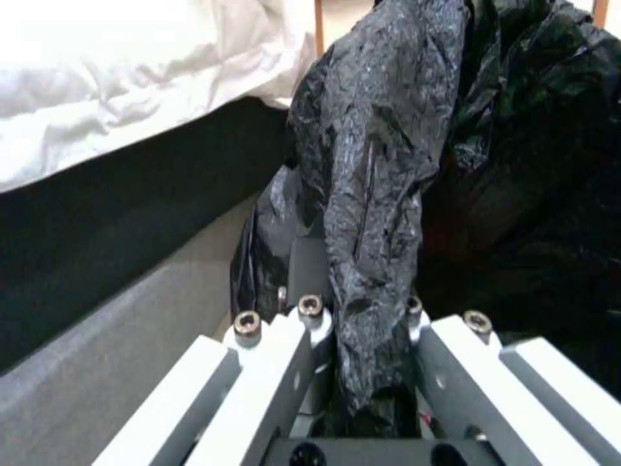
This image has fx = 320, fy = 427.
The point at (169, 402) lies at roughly 6.9 cm from the camera.
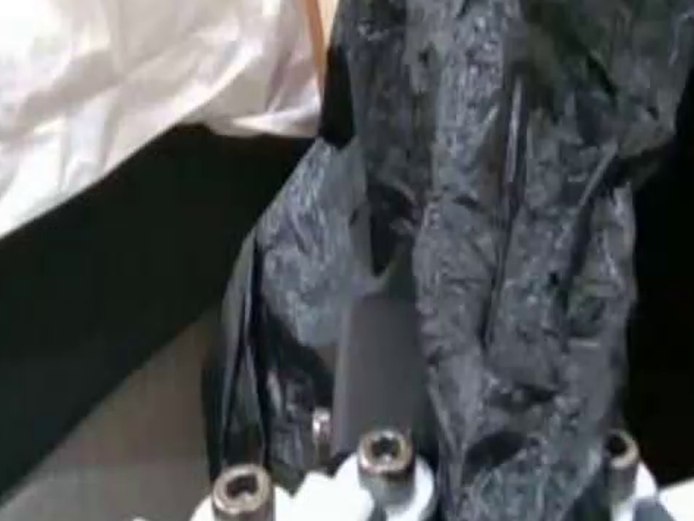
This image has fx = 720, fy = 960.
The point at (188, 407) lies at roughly 64.2 cm from the camera.
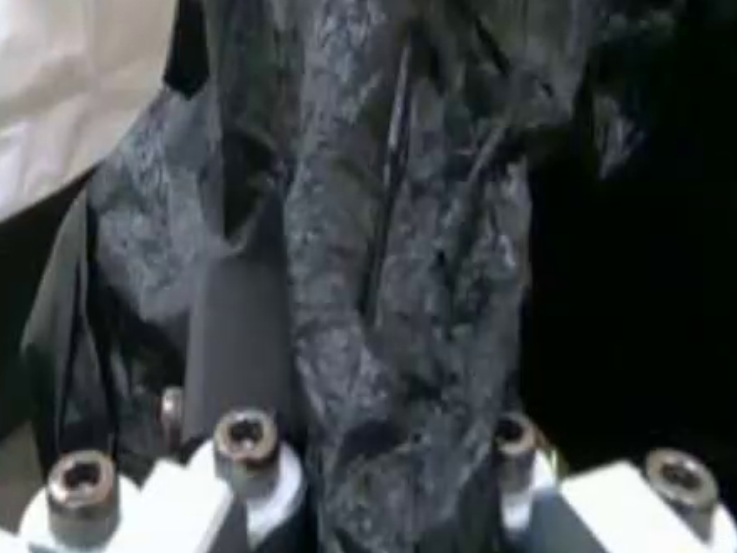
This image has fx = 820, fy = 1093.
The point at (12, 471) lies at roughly 50.6 cm from the camera.
